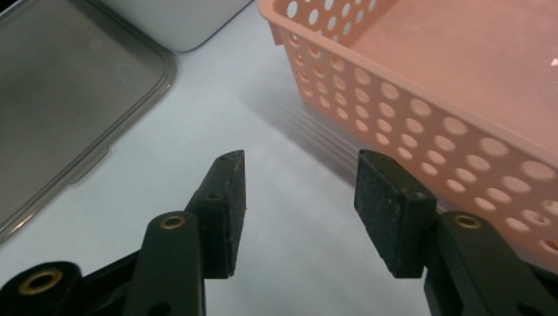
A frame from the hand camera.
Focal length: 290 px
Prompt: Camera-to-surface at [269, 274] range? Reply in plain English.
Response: The depth is 17.1 centimetres.

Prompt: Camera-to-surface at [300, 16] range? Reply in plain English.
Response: The depth is 17.1 centimetres.

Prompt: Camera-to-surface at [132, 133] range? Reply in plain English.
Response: The depth is 24.5 centimetres.

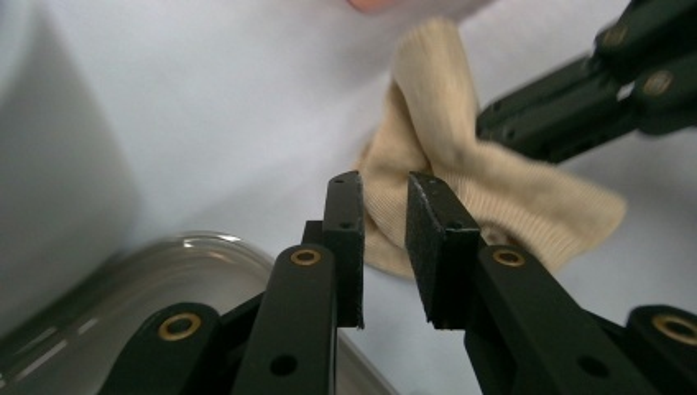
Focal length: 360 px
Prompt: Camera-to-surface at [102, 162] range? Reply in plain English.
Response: The depth is 10.4 centimetres.

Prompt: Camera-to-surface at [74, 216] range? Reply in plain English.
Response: The depth is 8.9 centimetres.

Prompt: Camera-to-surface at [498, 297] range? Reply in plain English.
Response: The depth is 5.8 centimetres.

